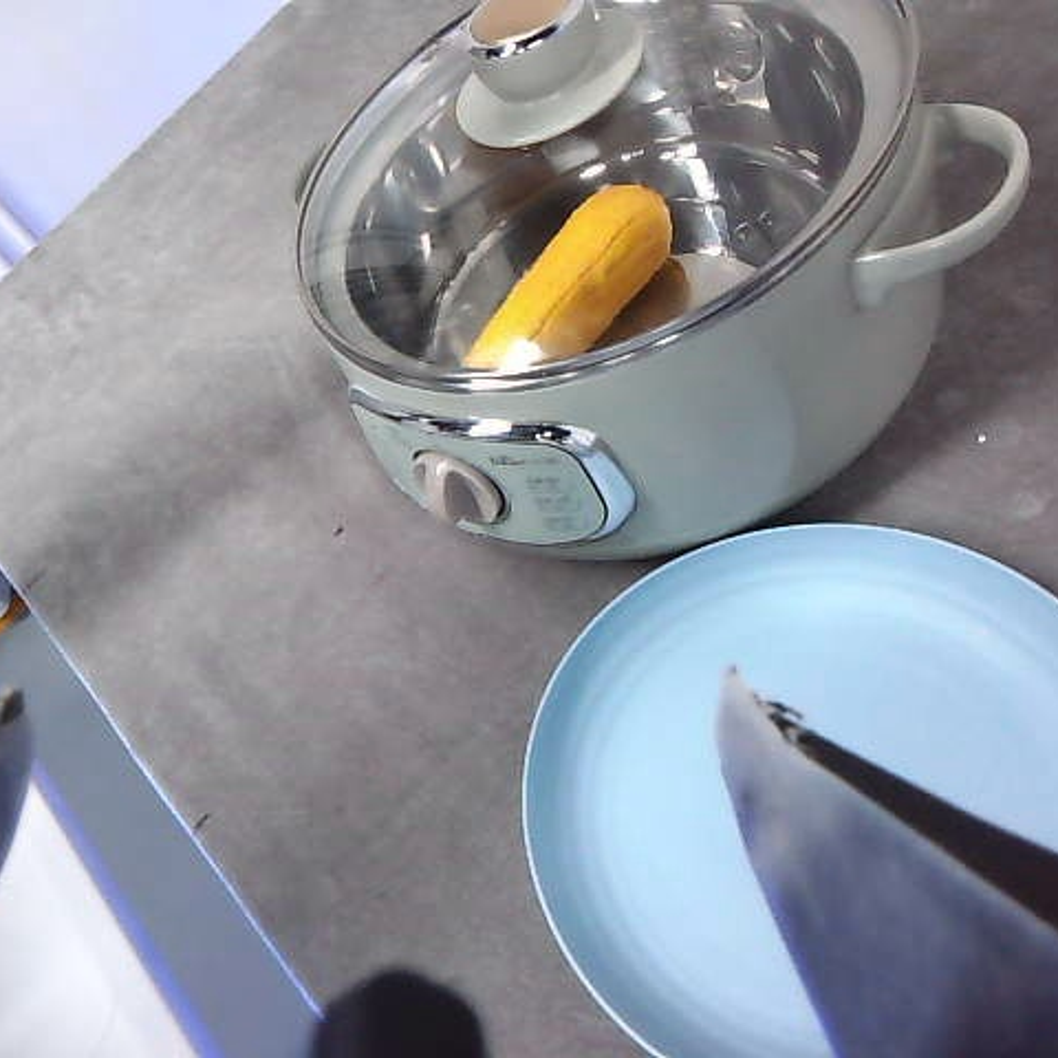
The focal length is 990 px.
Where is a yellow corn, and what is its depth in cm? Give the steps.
Pixel: (576, 278)
Edge pixels: (538, 259), (612, 325)
Size in the image = sqrt((612 - 538)^2 + (325 - 259)^2) = 99 px
Actual size: about 4.4 cm
Depth = focal length * actual size / size in the image = 990 * 4.4 / 99 = 44.0 cm
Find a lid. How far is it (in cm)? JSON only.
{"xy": [763, 109], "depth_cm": 43.5}
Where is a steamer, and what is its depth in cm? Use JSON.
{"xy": [697, 441], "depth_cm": 34.8}
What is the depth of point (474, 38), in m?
0.39
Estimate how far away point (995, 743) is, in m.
0.33
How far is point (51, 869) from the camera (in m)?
0.49
